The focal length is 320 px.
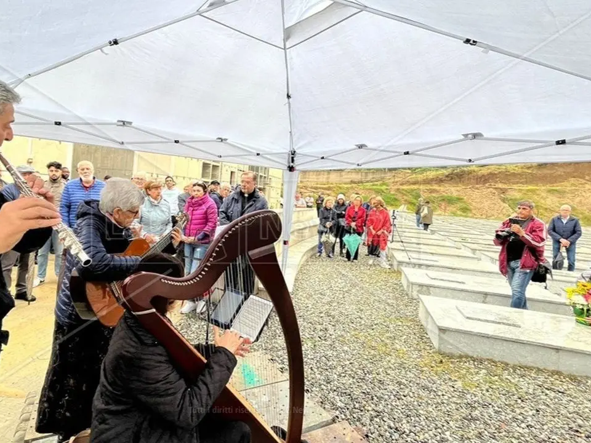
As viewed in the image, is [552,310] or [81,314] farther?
[552,310]

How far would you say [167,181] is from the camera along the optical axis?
5186 mm

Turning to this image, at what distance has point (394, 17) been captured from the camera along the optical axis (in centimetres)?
239

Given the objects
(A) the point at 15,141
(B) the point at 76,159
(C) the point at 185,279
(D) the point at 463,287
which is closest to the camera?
(C) the point at 185,279

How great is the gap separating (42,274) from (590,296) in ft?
23.7

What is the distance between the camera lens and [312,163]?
5220 mm

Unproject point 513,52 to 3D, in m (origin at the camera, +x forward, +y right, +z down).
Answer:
(2.34, 1.42, -1.13)

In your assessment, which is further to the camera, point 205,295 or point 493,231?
point 493,231

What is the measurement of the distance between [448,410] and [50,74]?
4929mm

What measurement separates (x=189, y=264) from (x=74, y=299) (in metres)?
3.01

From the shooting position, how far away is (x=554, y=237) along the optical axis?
866cm

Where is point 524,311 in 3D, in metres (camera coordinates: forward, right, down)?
(4.86, 3.10, 1.24)

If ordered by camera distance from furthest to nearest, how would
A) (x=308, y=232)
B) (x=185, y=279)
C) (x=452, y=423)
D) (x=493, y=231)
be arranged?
1. (x=493, y=231)
2. (x=308, y=232)
3. (x=452, y=423)
4. (x=185, y=279)

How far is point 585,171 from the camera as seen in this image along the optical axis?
41584 mm

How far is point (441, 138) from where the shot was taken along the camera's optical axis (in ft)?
13.9

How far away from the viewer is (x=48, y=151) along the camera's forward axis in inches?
350

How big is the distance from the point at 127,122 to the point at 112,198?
3013 mm

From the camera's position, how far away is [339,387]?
9.66ft

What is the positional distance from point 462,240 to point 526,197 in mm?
27701

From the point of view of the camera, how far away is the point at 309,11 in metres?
2.97

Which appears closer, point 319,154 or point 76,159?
point 319,154

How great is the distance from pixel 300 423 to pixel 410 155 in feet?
13.0

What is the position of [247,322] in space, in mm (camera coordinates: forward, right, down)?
(1529, -241, 487)
